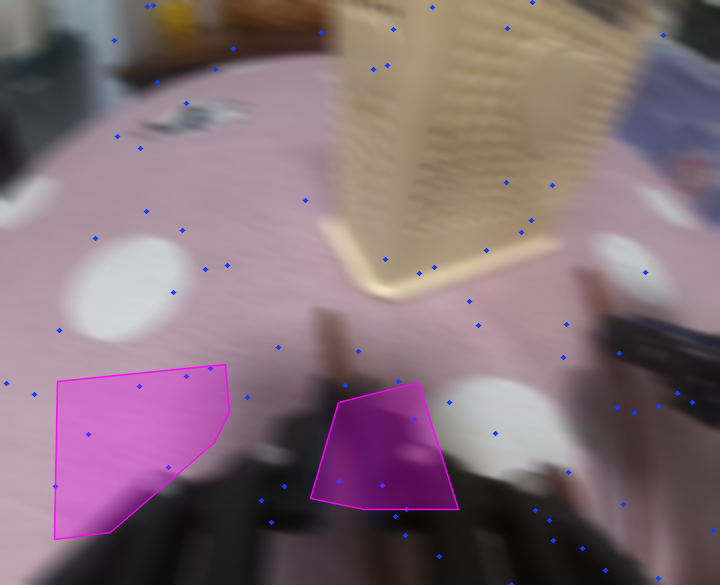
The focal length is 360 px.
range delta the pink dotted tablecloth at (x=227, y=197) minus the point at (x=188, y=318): 5.7 centimetres.
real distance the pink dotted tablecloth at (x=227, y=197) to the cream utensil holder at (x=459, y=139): 14.9 centimetres.
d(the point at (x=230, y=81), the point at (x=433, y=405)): 40.8 centimetres.
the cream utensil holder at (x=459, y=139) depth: 10.4 centimetres.
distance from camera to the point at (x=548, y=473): 10.7 centimetres.
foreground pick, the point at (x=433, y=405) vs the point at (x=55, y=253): The point at (x=433, y=405).
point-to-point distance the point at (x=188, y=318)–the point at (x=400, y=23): 14.0 centimetres.
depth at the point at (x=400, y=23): 7.4 centimetres.
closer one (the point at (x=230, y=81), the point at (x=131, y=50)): The point at (x=230, y=81).
